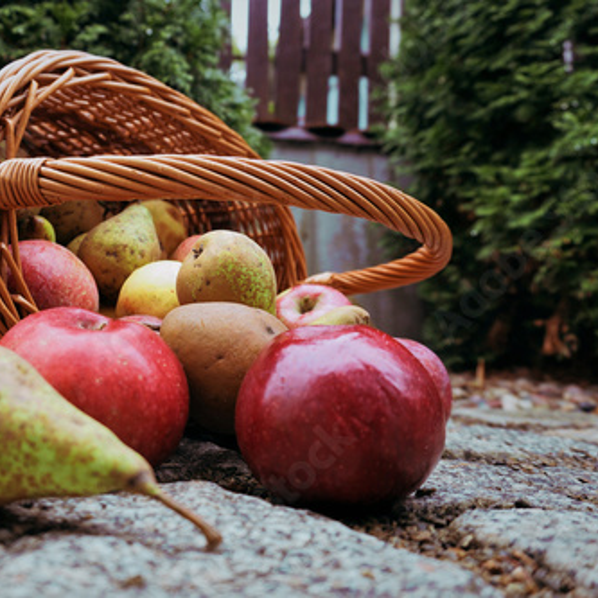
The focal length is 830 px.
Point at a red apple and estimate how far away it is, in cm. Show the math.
Location: (340, 417)
Edges: (237, 399), (444, 439)
Size in the image = sqrt((444 - 237)^2 + (439 - 399)^2) = 211 px
True size: about 8.1 cm
Depth = focal length * true size / size in the image = 830 * 8.1 / 211 = 31.9 cm
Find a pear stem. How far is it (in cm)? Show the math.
Location: (180, 509)
Edges: (135, 478), (221, 541)
Size in the image = sqrt((221 - 135)^2 + (541 - 478)^2) = 107 px
True size: about 3.4 cm
Depth = focal length * true size / size in the image = 830 * 3.4 / 107 = 26.4 cm
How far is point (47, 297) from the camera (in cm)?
44.9
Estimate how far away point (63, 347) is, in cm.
33.6
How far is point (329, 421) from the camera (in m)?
0.313
